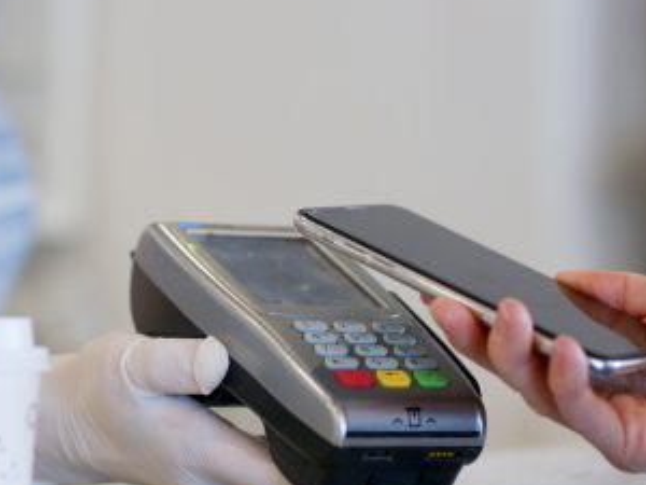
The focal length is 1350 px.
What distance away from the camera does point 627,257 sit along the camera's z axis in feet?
8.69

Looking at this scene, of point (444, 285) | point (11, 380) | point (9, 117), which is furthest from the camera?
point (9, 117)

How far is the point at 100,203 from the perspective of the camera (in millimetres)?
2331

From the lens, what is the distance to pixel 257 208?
244 cm

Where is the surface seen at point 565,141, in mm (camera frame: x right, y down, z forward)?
(440, -184, 2494)

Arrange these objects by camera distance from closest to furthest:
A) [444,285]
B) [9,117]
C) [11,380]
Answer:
[11,380]
[444,285]
[9,117]

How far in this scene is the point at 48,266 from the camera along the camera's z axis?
7.33 feet

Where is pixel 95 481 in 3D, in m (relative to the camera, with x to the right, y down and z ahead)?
(-0.13, 0.14, 0.76)

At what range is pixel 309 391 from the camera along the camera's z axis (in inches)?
21.9

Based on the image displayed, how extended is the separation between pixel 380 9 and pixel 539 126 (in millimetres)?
359

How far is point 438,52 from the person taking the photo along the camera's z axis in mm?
2484

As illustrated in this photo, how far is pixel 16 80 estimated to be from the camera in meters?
2.17

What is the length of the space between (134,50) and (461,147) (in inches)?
24.2

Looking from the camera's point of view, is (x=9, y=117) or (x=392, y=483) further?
(x=9, y=117)

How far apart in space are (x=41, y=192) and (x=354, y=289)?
1614 mm

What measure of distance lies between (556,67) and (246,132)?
0.57m

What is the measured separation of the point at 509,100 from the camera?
245 centimetres

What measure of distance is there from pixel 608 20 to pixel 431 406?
2157 mm

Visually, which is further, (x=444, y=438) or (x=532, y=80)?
(x=532, y=80)

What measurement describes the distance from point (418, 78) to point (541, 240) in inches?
14.5

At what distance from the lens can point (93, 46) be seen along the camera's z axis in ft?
7.52

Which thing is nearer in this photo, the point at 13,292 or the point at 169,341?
the point at 169,341

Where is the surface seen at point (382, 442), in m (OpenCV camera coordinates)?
(0.02, 0.08, 0.54)
